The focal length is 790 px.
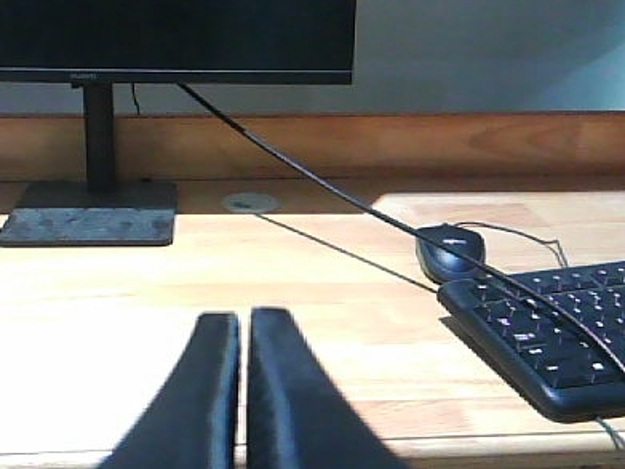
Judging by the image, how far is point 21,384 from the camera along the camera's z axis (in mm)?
549

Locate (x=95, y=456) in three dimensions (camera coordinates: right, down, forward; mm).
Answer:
(-134, 136, 491)

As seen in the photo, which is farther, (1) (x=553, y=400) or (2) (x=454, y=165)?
(2) (x=454, y=165)

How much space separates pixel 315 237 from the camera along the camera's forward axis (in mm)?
820

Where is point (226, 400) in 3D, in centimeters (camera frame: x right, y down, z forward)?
(-1.0, 1.9, 9.0)

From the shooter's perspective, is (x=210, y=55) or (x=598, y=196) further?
(x=598, y=196)

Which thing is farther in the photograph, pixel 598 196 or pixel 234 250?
pixel 598 196

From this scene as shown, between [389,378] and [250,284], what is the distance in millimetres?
178

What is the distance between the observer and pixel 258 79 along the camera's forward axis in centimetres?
78.9

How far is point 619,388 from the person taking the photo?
0.568 metres

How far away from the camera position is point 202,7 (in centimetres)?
75.8

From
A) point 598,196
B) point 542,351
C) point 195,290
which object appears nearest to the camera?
point 542,351

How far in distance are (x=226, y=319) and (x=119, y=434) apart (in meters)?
0.423

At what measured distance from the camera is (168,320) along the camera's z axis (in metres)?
0.645

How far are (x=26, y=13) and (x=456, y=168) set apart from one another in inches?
22.18

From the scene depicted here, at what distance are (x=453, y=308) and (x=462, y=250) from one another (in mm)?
113

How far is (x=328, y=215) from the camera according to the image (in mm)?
883

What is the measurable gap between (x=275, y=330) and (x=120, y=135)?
0.860 meters

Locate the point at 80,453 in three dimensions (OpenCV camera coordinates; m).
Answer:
(-0.143, 0.135, 0.492)

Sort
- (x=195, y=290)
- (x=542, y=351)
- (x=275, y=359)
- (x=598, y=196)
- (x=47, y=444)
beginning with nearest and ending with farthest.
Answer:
(x=275, y=359) < (x=47, y=444) < (x=542, y=351) < (x=195, y=290) < (x=598, y=196)

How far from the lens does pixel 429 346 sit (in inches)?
25.11

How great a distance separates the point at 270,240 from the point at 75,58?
269mm

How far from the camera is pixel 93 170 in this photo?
87.9cm
